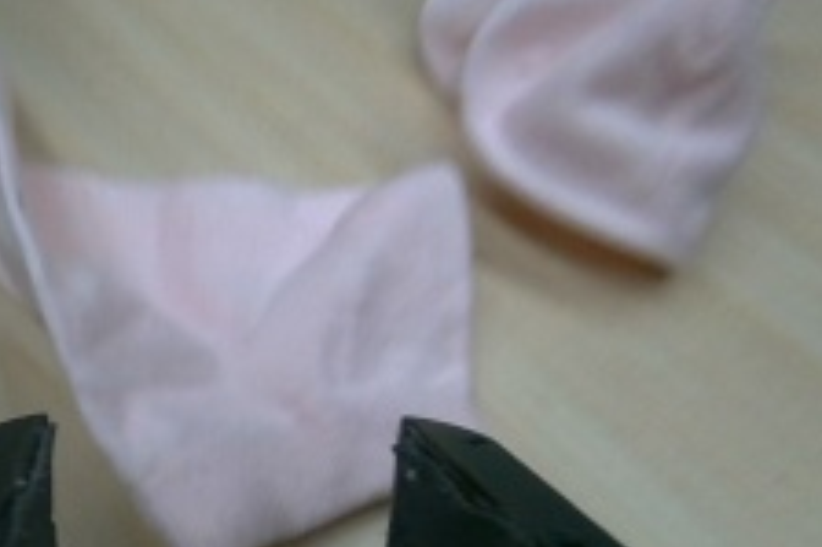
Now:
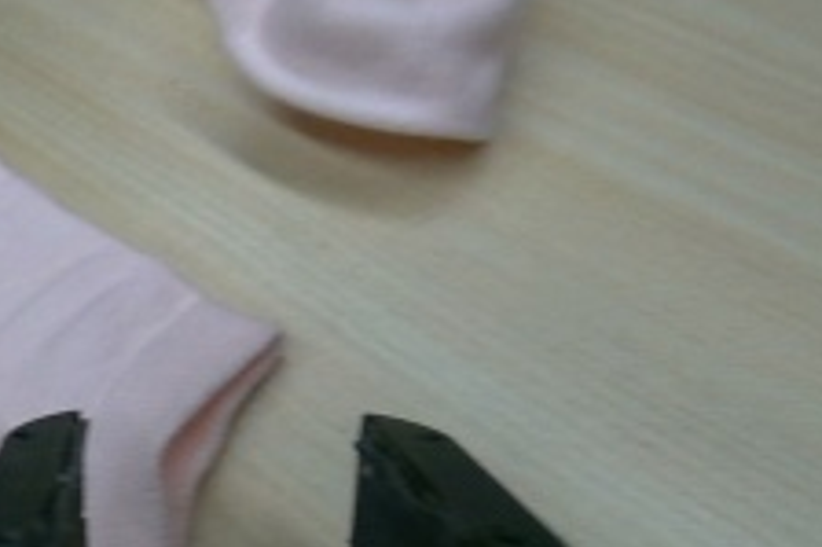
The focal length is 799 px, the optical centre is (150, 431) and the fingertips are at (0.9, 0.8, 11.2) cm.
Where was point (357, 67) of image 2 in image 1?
[591, 175]
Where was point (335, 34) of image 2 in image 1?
[579, 141]
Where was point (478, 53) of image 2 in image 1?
[700, 195]
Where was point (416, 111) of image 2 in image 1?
[637, 229]
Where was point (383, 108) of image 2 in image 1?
[608, 217]
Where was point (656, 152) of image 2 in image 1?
out of view
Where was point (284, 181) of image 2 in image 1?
[482, 258]
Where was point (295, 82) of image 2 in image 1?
[527, 172]
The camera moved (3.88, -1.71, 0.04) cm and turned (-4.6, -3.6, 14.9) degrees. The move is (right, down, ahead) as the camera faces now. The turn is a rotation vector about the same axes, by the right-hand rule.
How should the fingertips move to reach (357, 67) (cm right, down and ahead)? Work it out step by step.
Match in image 1: (591, 175)
Lens distortion: small
Corrected for the turn = (591, 175) rotated by (4.6, 3.6, -14.9) degrees = (579, -29)
Parallax in x = 579 − 357 = 222 px
Pixels from centre = 579 − 150 = 429 px
Depth = (focal length × move right − pixels from centre × move ahead) / parallax = (799 × 3.88 − 429 × 0.04) / 222 = (3100.12 − 17.16) / 222 = 3082.96 / 222 = 13.9 cm
Right of the camera = (x − centre x) × depth / focal length = (357 − 150) × 13.9 / 799 = 3.6 cm
Down from the camera = (y − centre y) × depth / focal length = (67 − 431) × 13.9 / 799 = -6.3 cm
From the fingertips = (right, down, depth) − fingertips = (3.6, -6.3, 13.9) − (0.9, 0.8, 11.2) = (2.7, -7.1, 2.7) cm
Would the fingertips close on that exact spot? no
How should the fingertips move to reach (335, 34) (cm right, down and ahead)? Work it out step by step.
Match in image 1: (579, 141)
Lens distortion: small
Corrected for the turn = (579, 141) rotated by (4.6, 3.6, -14.9) degrees = (558, -62)
Parallax in x = 558 − 335 = 223 px
Pixels from centre = 558 − 150 = 408 px
Depth = (focal length × move right − pixels from centre × move ahead) / parallax = (799 × 3.88 − 408 × 0.04) / 223 = (3100.12 − 16.32) / 223 = 3083.8 / 223 = 13.8 cm
Right of the camera = (x − centre x) × depth / focal length = (335 − 150) × 13.8 / 799 = 3.2 cm
Down from the camera = (y − centre y) × depth / focal length = (34 − 431) × 13.8 / 799 = -6.9 cm
From the fingertips = (right, down, depth) − fingertips = (3.2, -6.9, 13.8) − (0.9, 0.8, 11.2) = (2.3, -7.7, 2.6) cm
Would the fingertips close on that exact spot? no
